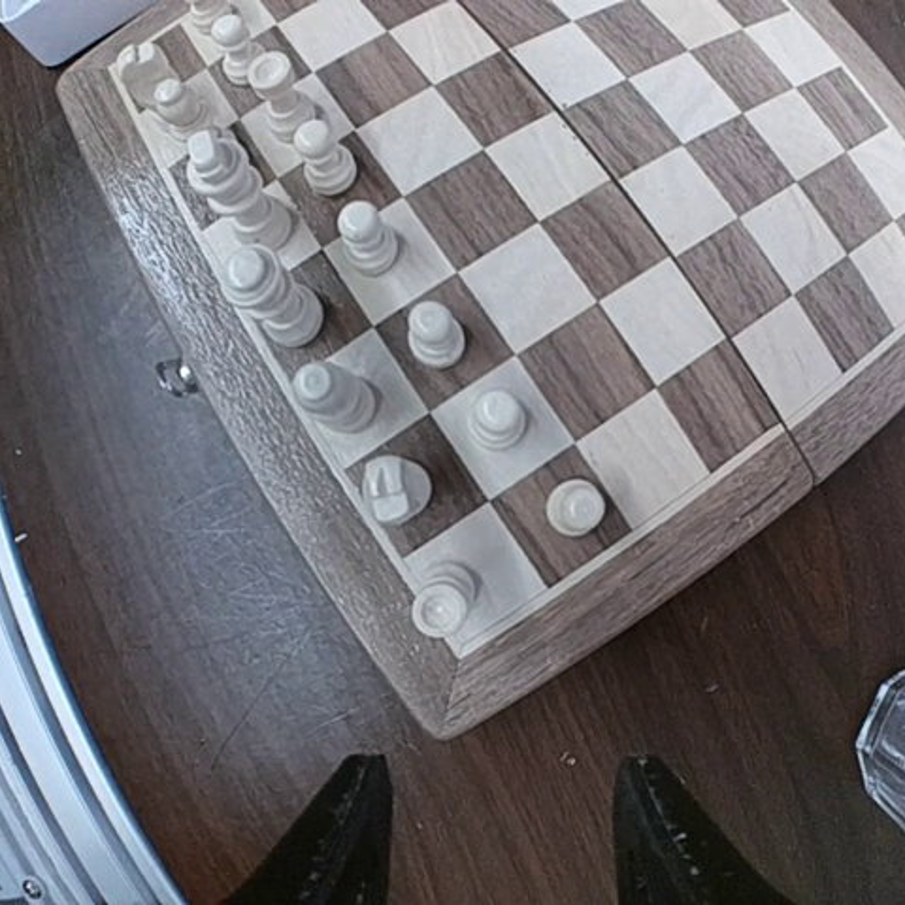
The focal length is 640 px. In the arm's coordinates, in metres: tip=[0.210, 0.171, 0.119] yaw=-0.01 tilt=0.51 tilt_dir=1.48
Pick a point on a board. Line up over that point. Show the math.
Board: pixel (694, 230)
Where the gripper would land: (489, 664)
Error right in the image ~ 0.068 m
Error up in the image ~ 0.130 m
Image right, in the arm's axes = (cos(yaw), sin(yaw)) = (cos(-0.01), sin(-0.01)) = (1.000, -0.010)
Image up, in the arm's axes = (-sin(yaw), cos(yaw)) = (0.010, 1.000)
Move = error right * image right + error up * image up = 0.068 * (1.000, -0.010) + 0.130 * (0.010, 1.000) = (0.069, 0.129) m
Goal = tip + move = (0.210, 0.171) + (0.069, 0.129) = (0.279, 0.300) m
Distance to move = sqrt(0.069**2 + 0.129**2) = 0.146 m
Lined up before moving (within 0.02 m)? 0.146 >= 0.02, so no
